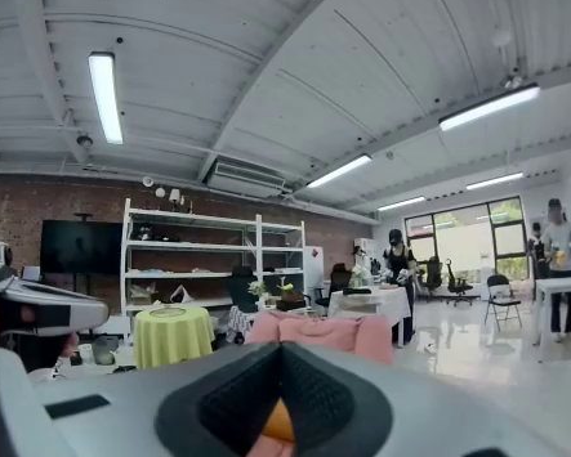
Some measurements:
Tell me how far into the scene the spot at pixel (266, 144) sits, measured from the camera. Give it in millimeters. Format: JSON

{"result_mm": 2756}

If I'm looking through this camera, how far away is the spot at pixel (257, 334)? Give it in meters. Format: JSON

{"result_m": 0.819}

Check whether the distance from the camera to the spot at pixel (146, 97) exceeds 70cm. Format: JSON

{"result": true}

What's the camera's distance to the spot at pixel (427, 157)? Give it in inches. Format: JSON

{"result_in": 114.3}

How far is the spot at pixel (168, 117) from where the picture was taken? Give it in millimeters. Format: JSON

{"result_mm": 1967}

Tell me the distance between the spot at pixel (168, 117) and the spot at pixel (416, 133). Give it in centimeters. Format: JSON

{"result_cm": 305.0}

